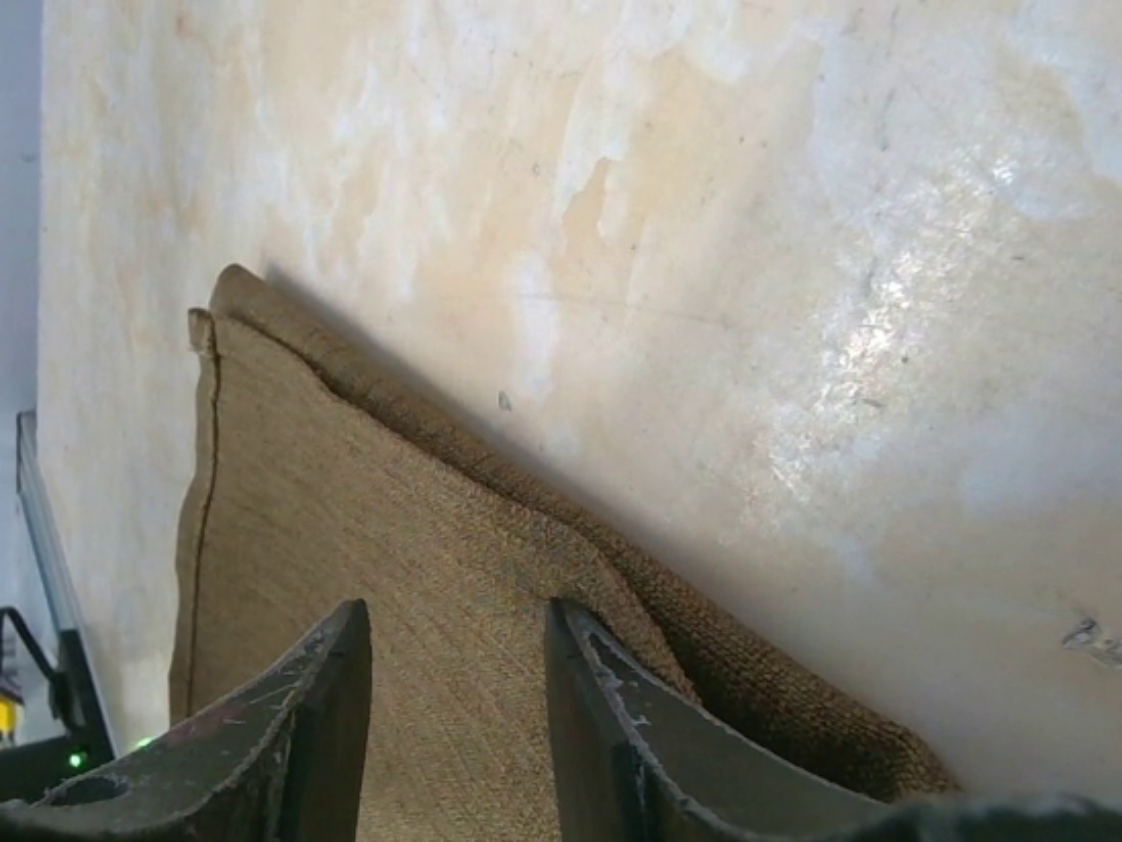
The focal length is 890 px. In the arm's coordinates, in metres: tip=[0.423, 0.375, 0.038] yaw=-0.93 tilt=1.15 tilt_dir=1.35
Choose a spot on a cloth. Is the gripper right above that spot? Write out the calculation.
Cloth: pixel (352, 499)
Where the gripper would land: (520, 608)
Error right in the image ≈ -0.058 m
Error up in the image ≈ 0.014 m
Image right, in the arm's axes = (cos(yaw), sin(yaw)) = (cos(-0.93), sin(-0.93)) = (0.598, -0.802)
Image up, in the arm's axes = (-sin(yaw), cos(yaw)) = (0.802, 0.598)
Move = error right · image right + error up · image up = -0.058 · (0.598, -0.802) + 0.014 · (0.802, 0.598) = (-0.023, 0.055) m
New position = tip + move = (0.423, 0.375) + (-0.023, 0.055) = (0.400, 0.430) m
Distance to move = √((-0.023)² + 0.055²) = 0.060 m
Lined up (within 0.02 m)? 0.060 ≥ 0.02, so no
